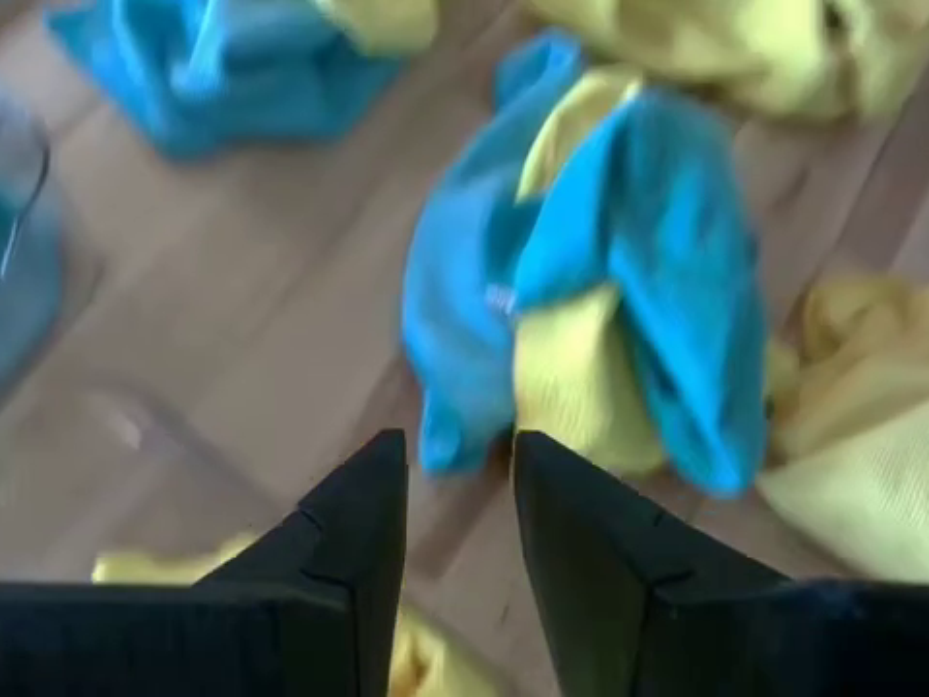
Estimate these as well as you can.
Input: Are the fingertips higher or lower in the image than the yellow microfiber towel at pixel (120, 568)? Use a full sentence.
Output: In the image, the fingertips appear higher than the yellow microfiber towel at pixel (120, 568).
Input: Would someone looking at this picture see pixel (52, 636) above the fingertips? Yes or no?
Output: No.
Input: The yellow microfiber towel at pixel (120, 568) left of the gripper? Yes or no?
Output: yes
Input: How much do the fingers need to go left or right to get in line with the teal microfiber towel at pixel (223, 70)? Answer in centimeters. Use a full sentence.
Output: The lateral move that lines the hand up with the teal microfiber towel at pixel (223, 70) is 10.4 centimetres left.
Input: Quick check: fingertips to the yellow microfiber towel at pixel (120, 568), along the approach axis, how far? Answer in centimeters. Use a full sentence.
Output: The yellow microfiber towel at pixel (120, 568) lies ahead of the gripper tips, along the gripper axis, by 14.0 centimetres.
